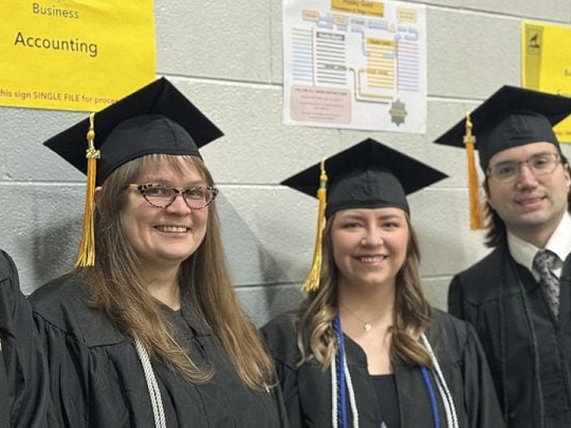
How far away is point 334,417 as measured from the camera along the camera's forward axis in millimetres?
2124

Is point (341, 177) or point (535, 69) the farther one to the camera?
point (535, 69)

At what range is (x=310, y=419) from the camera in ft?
7.09

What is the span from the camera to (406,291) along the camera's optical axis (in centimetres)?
235

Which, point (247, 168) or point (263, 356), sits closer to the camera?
point (263, 356)

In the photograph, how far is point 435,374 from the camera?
7.34 ft

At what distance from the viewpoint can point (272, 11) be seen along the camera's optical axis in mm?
2565

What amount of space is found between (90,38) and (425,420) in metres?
1.29

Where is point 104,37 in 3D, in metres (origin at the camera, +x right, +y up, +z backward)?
(-0.47, 0.46, -2.26)

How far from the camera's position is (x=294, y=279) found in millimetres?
2638

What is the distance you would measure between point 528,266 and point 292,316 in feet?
2.34

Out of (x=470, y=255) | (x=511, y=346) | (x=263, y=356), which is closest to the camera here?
(x=263, y=356)

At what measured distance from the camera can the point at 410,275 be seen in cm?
237

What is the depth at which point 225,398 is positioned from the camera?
1.89 meters

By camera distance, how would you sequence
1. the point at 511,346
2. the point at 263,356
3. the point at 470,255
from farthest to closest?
the point at 470,255 → the point at 511,346 → the point at 263,356

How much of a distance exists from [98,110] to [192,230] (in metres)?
0.50

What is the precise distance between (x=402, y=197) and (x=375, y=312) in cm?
32

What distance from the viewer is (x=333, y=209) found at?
2.31 metres

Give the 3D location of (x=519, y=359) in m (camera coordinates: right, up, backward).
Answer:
(0.65, -0.40, -2.44)

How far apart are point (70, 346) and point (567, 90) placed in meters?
2.17

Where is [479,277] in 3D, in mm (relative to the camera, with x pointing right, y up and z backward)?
(578, -189, -2626)

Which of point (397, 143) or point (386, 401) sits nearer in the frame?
point (386, 401)

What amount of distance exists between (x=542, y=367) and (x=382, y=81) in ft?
3.28
